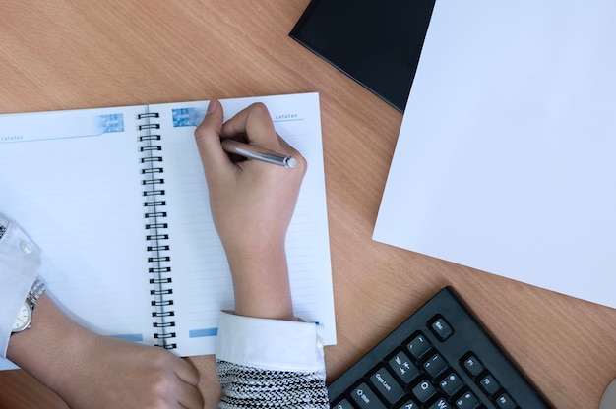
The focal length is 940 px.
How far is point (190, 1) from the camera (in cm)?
76.6
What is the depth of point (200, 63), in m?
0.767
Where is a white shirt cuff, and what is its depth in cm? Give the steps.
Position in the image: (270, 343)
Opposite edges: (217, 336), (323, 352)
Size in the image = √((323 - 217)² + (352 - 336)²) = 107 px
Real size ≈ 8.3 cm
Depth = focal length × real size / size in the image = 940 × 8.3 / 107 = 72.9 cm
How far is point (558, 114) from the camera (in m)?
0.740
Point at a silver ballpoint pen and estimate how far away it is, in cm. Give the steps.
Position in the image: (258, 153)
Opposite edges: (220, 143), (295, 163)
Size in the image = √((295 - 220)² + (163 - 143)²) = 78 px
Real size ≈ 6.0 cm
Depth = focal length × real size / size in the image = 940 × 6.0 / 78 = 72.3 cm
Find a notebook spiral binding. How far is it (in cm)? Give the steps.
Position in the image: (156, 232)
Opposite edges: (147, 112), (166, 348)
Size in the image = √((166 - 147)² + (348 - 112)²) = 237 px
Real size ≈ 19.4 cm
Depth = focal length × real size / size in the image = 940 × 19.4 / 237 = 76.9 cm
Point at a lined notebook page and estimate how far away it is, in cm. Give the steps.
Position in the image: (203, 237)
Opposite edges: (213, 345), (244, 99)
Size in the image = √((244 - 213)² + (345 - 99)²) = 248 px
Real size ≈ 20.3 cm
Depth = focal length × real size / size in the image = 940 × 20.3 / 248 = 76.9 cm
